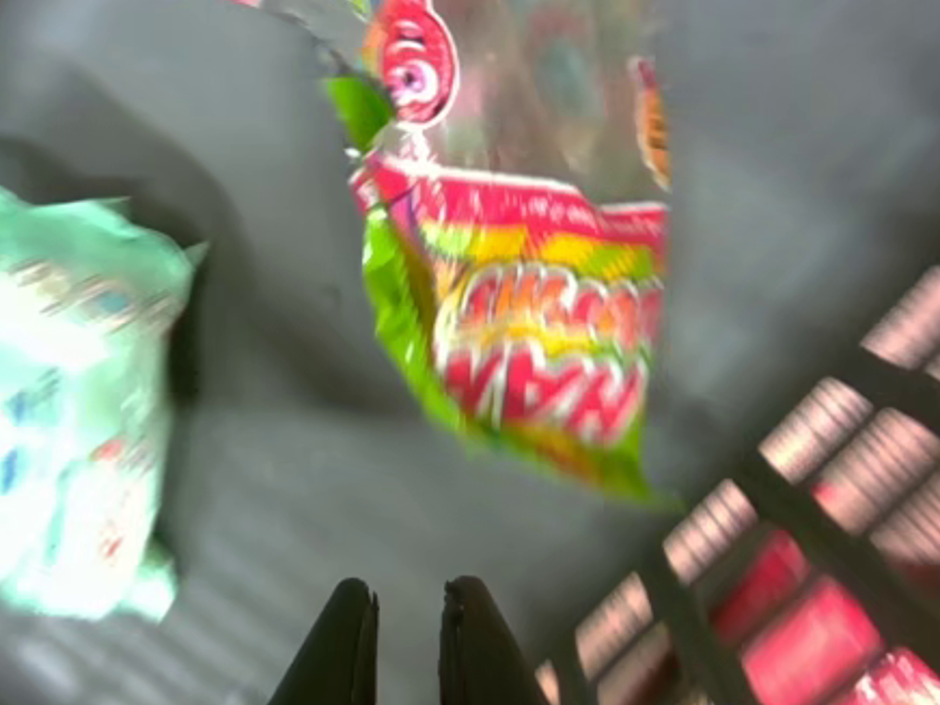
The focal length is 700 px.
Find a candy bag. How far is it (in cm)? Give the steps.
Pixel: (24, 529)
Edge pixels: (8, 600), (36, 206)
Apparent size = √((36 - 8)² + (600 - 206)²) = 395 px
Physical size ≈ 10.7 cm
Depth = focal length × physical size / apparent size = 700 × 10.7 / 395 = 19.0 cm
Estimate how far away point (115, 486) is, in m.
0.186
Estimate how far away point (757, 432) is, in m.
0.192
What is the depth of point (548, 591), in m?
0.214
